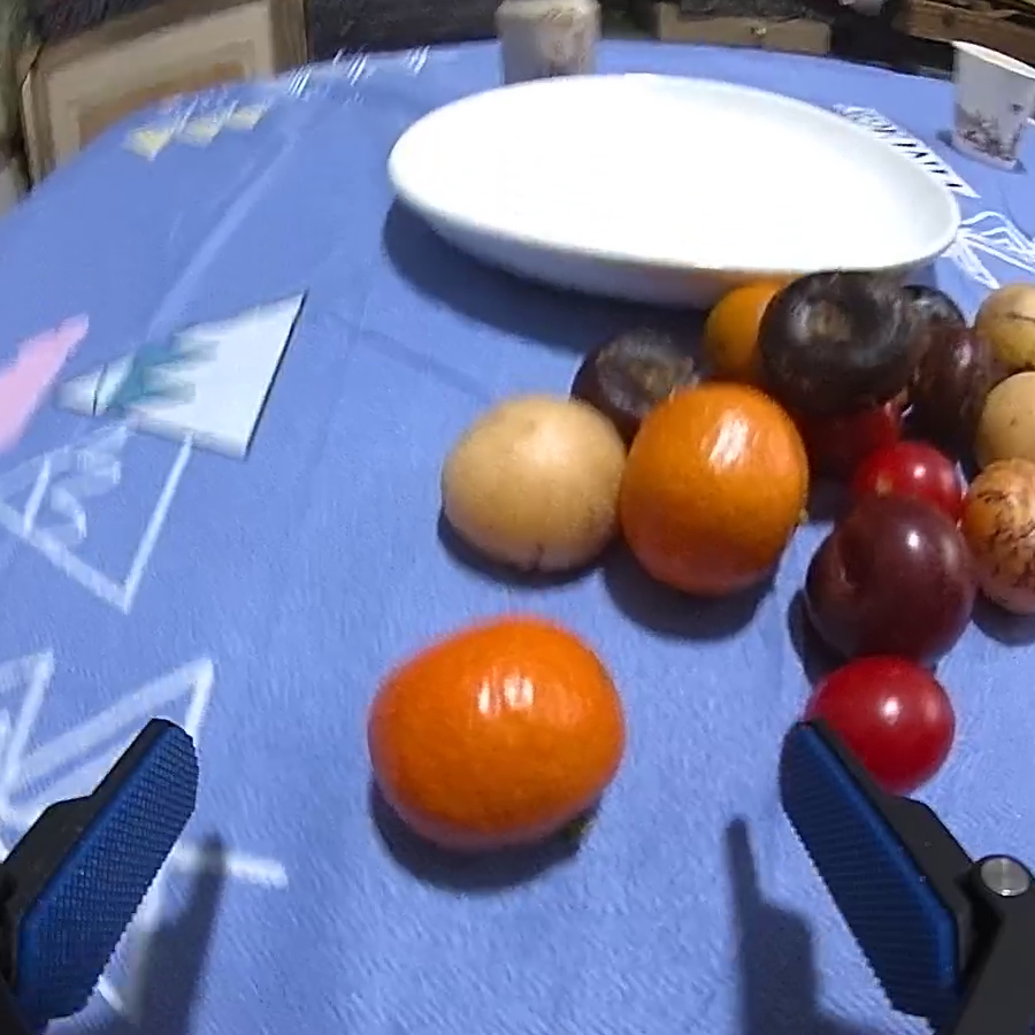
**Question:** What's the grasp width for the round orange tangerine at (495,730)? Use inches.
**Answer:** 1.7 inches.

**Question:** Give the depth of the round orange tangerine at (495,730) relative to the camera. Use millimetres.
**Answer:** 107 millimetres.

